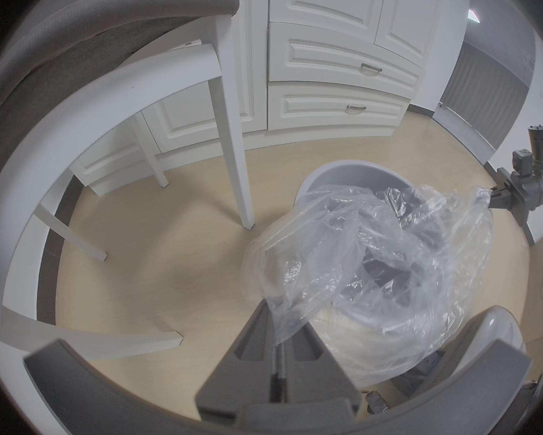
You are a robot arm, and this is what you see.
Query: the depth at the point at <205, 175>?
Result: 54.2 cm or so.
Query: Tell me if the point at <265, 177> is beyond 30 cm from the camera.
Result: yep
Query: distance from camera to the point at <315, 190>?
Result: I'd estimate 20.0 cm.
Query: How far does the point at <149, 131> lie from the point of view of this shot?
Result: Roughly 40.7 cm.
